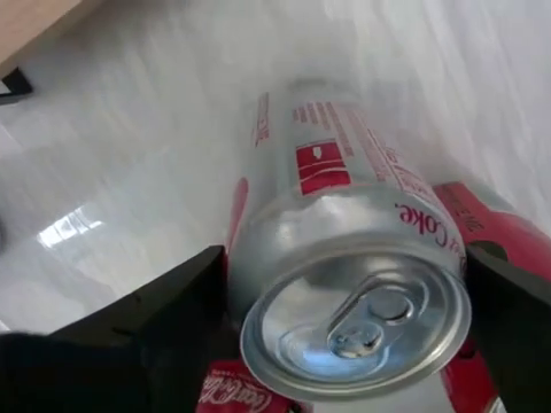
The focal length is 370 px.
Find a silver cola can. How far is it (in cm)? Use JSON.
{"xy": [349, 304], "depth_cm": 8.6}
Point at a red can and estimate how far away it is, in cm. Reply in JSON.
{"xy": [491, 227], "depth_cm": 14.3}
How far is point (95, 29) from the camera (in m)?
0.179
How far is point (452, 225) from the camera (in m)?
0.089
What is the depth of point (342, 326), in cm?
8.9
